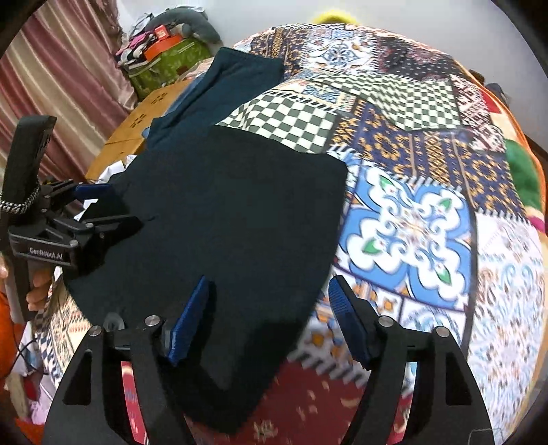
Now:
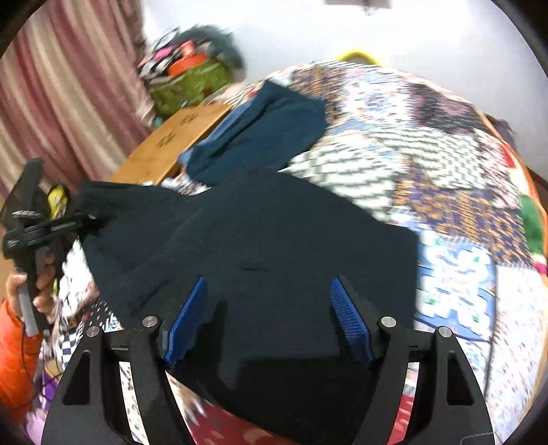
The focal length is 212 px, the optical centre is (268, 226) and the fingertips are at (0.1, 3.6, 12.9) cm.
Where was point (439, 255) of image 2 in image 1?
[388, 196]
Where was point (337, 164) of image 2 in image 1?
[267, 109]
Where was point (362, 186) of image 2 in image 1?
[294, 127]
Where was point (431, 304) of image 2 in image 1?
[374, 254]
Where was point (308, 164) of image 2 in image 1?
[241, 115]
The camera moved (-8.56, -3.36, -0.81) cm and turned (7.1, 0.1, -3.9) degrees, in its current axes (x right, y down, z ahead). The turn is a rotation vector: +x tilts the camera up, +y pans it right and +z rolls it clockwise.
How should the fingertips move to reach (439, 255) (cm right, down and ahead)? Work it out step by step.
Match in image 1: (388, 196)
Lens distortion: too large to triangulate
Depth: about 18.7 cm
Right of the camera: about 20.1 cm
Down from the camera: about 3.5 cm
Offset = (right, down, depth) - fingertips = (20.1, 3.5, 18.7) - (0.1, 3.6, 12.9) = (20.0, -0.1, 5.8) cm
Between the fingers? no
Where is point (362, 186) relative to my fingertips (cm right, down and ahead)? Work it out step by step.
Match in image 1: (294, 127)
Lens distortion: too large to triangulate
Depth: about 25.3 cm
Right of the camera: about 12.1 cm
Down from the camera: about -5.2 cm
Offset = (right, down, depth) - fingertips = (12.1, -5.2, 25.3) - (0.1, 3.6, 12.9) = (12.0, -8.8, 12.4) cm
Between the fingers? no
